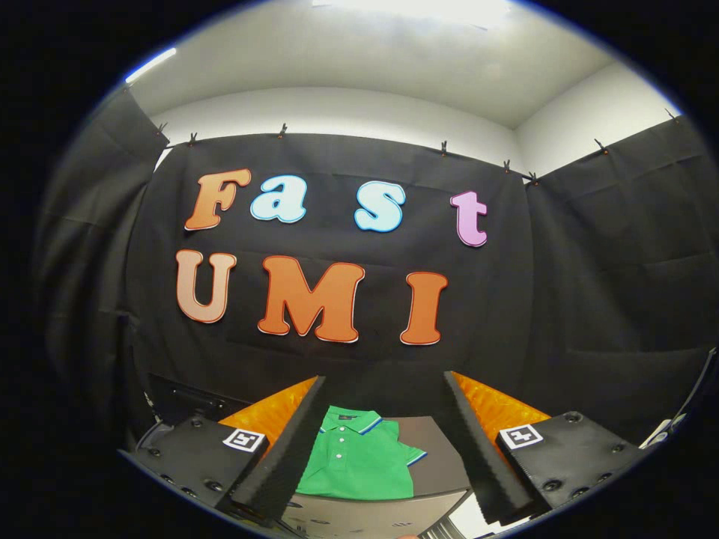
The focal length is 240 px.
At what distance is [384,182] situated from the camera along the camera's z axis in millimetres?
1048

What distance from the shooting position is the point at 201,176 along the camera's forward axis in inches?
37.36

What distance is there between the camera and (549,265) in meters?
0.934

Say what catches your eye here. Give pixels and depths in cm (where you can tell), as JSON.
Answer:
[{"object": "black cloth wall", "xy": [574, 284], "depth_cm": 76.1}, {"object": "green polo shirt", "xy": [357, 460]}]

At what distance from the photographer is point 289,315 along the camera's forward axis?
2.905ft

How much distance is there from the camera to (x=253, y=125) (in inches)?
58.35

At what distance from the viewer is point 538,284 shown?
0.984 meters

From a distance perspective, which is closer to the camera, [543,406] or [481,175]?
[543,406]

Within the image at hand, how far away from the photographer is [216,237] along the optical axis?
899 millimetres

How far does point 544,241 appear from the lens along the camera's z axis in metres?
0.983

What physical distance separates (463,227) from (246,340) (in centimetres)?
109.3

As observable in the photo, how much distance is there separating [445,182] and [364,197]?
17.16 inches

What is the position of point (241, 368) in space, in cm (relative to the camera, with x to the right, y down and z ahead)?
(-49.1, 45.1, 81.2)

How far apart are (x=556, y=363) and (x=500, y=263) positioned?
0.633 metres

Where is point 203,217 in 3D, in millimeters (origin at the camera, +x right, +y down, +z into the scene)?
(-722, -271, 906)

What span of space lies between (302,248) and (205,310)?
51.5 cm

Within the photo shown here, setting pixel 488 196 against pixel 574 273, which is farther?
pixel 488 196
